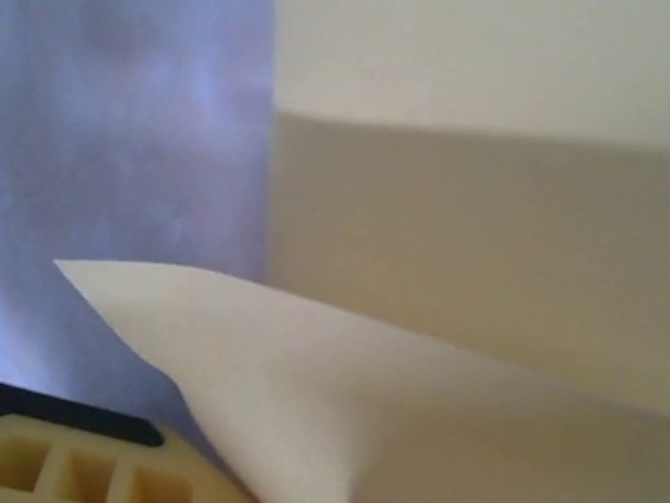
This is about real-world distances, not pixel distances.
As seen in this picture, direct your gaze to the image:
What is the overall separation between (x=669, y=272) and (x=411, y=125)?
0.116ft

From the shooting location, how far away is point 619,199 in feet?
0.228

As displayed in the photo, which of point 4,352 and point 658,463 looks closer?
point 658,463

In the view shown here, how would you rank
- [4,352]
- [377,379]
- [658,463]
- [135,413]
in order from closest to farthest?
[658,463] → [377,379] → [135,413] → [4,352]

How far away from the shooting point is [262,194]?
0.366ft

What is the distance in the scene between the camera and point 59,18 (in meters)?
0.155

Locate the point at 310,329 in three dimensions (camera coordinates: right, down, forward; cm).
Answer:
(-0.3, 1.1, 9.5)

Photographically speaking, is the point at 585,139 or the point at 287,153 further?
the point at 287,153

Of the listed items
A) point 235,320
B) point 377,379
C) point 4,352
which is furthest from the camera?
point 4,352

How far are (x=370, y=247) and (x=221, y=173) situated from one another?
0.117 ft

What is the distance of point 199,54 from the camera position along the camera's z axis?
118 mm

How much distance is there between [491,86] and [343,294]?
0.037 meters

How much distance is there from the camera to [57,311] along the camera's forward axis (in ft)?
0.597

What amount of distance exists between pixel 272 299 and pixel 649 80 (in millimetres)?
56

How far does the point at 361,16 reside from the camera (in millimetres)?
91

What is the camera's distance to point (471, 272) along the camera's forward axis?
84 mm

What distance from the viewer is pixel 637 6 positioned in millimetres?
66

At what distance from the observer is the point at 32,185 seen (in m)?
0.180

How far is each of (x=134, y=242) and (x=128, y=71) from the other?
0.034m

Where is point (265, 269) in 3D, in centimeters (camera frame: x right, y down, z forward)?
(-1.1, 0.3, 11.4)

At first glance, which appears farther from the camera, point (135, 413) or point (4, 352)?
point (4, 352)

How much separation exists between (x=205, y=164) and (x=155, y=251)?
0.086 feet

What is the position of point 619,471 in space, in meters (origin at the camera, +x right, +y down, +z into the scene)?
(0.028, 0.022, 0.068)
